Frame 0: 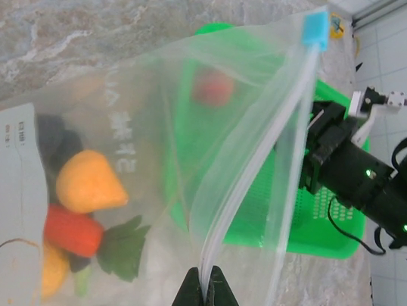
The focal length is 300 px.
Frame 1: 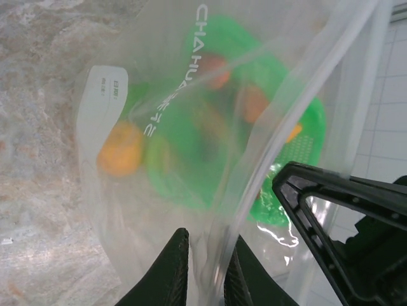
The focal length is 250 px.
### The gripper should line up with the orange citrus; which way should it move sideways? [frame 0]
Left.

